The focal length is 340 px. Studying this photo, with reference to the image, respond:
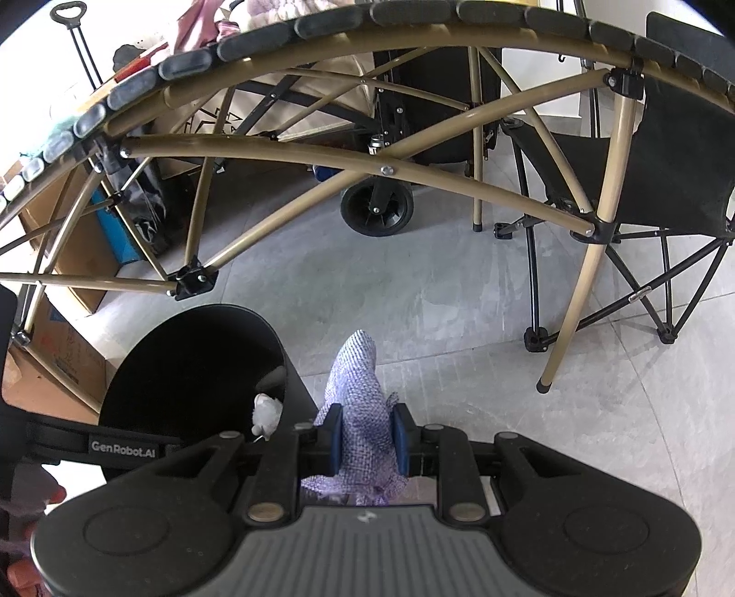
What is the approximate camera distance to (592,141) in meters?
0.50

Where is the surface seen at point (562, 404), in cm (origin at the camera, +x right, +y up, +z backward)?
(31.0, -11.8, -47.4)

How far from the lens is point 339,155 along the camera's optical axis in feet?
0.69

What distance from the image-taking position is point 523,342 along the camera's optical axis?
1.835ft

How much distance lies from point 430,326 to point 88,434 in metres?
0.56

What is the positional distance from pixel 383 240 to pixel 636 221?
1.847 feet

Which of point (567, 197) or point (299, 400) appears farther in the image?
point (567, 197)

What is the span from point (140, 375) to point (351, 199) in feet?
1.87

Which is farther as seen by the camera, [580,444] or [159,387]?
[580,444]

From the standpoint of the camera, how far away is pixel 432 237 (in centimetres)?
76.7

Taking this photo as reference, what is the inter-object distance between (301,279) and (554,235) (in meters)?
0.61

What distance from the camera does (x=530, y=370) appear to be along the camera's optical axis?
0.52 m

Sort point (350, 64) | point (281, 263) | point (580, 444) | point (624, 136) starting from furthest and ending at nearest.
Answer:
1. point (281, 263)
2. point (350, 64)
3. point (580, 444)
4. point (624, 136)

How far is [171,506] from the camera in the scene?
51 millimetres

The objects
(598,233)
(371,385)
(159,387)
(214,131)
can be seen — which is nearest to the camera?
(371,385)

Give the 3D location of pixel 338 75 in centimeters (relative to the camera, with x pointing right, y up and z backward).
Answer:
(-5.2, 43.9, -46.5)

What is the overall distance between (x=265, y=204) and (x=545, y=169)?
0.86 meters

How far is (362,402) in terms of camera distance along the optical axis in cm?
13.2

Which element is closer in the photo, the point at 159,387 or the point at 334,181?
the point at 334,181

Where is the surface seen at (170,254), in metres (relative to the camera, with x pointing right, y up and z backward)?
(-0.635, 0.246, -0.944)

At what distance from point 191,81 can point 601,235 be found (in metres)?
0.35

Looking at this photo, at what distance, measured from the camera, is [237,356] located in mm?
383

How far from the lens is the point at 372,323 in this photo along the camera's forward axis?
2.099 feet
